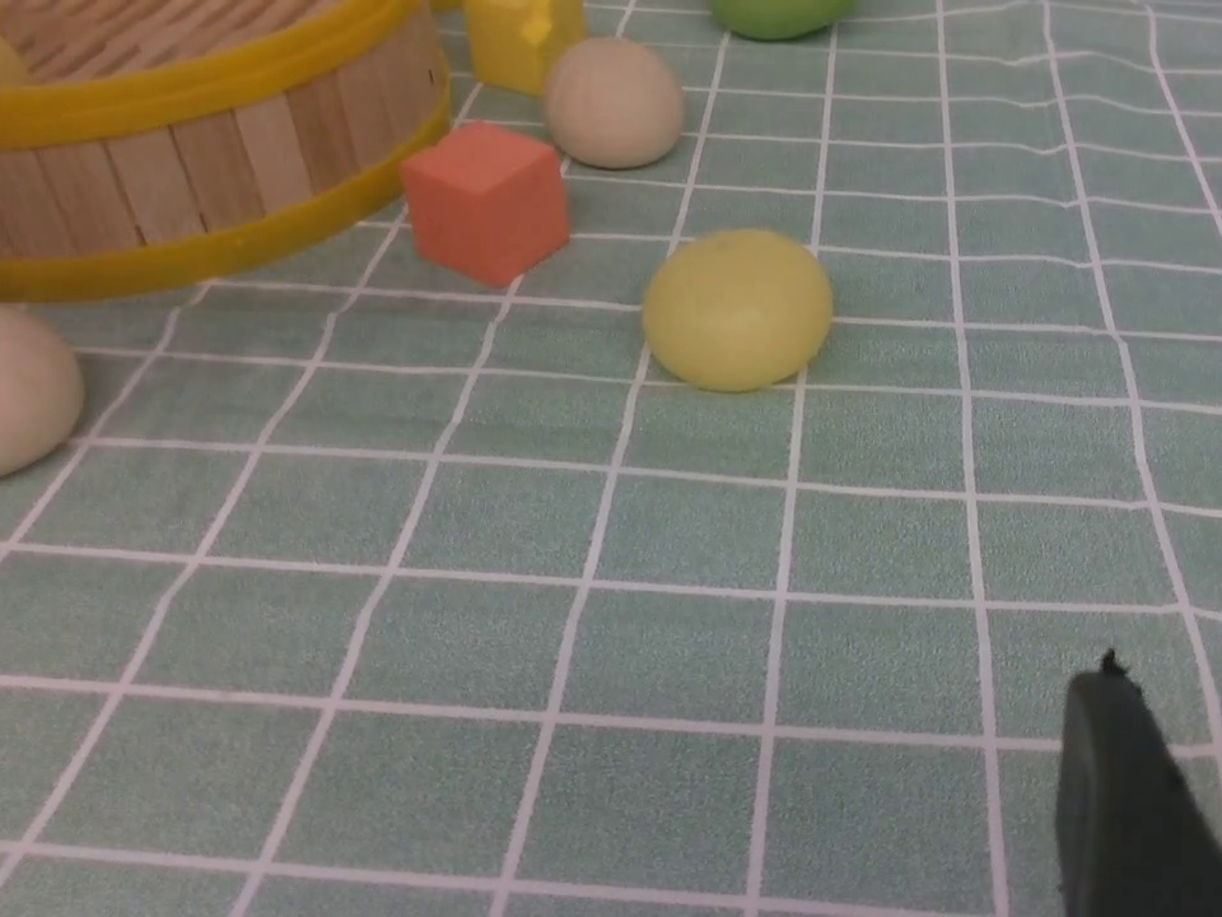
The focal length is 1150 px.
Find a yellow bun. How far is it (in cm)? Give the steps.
Position in the image: (736, 310)
Endpoints: (642, 310), (833, 310)
Apparent size = 833 - 642 = 191 px
True size ~ 5.1 cm
Distance from the camera = focal length * true size / apparent size = 1150 * 5.1 / 191 = 30.7 cm
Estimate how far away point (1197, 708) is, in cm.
23.7
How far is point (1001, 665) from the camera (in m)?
0.246
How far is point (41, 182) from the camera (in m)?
0.325
